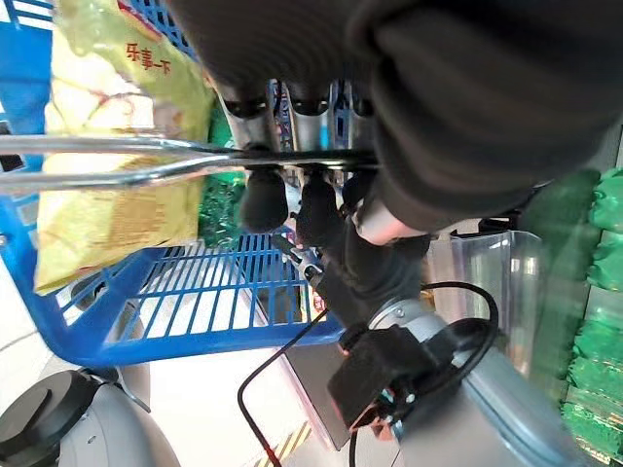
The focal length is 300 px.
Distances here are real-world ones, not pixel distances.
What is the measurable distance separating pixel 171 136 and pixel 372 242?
0.726ft

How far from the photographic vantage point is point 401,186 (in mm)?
70

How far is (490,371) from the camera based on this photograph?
0.121 m

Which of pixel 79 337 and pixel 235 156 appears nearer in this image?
pixel 235 156

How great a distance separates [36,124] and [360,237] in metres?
0.303

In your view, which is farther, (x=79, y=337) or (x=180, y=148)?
(x=79, y=337)

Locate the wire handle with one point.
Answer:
(107, 178)

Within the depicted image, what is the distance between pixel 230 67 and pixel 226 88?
13 millimetres

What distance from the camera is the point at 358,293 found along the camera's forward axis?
0.174 meters

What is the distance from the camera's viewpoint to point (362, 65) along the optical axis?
6.3 centimetres

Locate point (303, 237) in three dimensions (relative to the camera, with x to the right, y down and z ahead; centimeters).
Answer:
(-0.6, -0.5, 11.9)

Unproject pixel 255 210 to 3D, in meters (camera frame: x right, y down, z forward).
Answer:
(-0.023, -0.015, 0.113)

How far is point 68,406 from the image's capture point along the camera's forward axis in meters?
0.261

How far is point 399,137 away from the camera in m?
0.062

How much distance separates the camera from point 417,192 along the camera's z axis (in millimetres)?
69

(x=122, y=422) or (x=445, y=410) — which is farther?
(x=122, y=422)

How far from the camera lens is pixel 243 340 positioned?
0.277 meters

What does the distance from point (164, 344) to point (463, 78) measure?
11.81 inches
